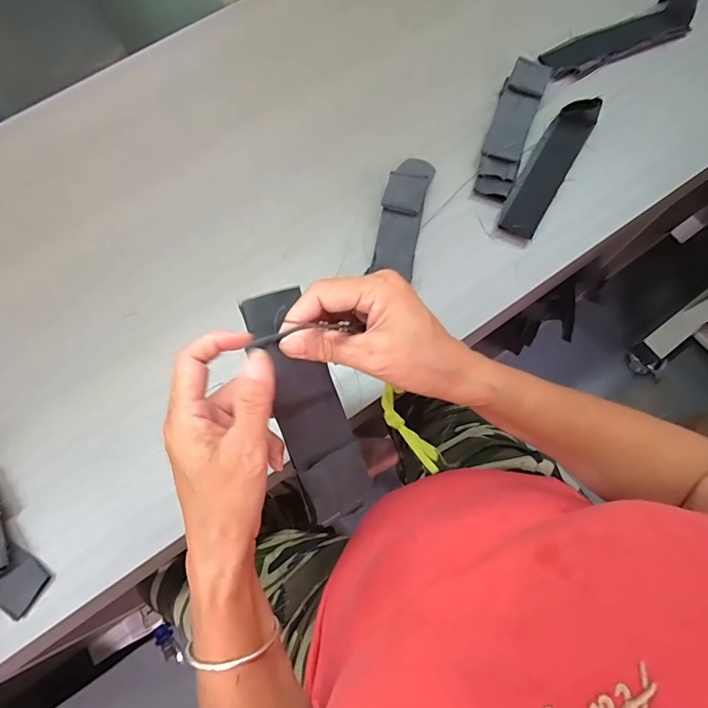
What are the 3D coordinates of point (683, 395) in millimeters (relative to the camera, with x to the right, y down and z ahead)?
(891, 113, 1133)

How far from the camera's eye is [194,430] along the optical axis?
0.23m

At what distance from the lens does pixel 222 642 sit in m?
0.23

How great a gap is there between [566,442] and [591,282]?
83.7 centimetres

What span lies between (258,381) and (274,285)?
265mm

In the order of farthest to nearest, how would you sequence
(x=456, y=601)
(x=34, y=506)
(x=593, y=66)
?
(x=593, y=66)
(x=34, y=506)
(x=456, y=601)

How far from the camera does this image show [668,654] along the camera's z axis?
0.17m

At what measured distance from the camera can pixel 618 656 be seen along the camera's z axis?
182 mm

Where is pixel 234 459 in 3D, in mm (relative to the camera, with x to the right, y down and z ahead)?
(-65, 57, 227)

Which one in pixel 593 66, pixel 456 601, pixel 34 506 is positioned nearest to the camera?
pixel 456 601

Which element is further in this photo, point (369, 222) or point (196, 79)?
point (196, 79)

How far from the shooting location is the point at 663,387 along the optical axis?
117.2 cm

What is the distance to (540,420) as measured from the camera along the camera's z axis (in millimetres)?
280

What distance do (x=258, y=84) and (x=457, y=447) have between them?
21.96 inches

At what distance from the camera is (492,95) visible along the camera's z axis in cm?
54.8

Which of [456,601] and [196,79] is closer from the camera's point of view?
[456,601]

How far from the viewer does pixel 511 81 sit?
518 mm

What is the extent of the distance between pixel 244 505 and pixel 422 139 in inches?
19.35

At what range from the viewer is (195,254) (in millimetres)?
493

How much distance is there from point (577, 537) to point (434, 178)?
420mm

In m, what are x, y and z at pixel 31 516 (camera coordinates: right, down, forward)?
(-0.324, 0.164, 0.421)

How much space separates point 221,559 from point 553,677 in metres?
0.17
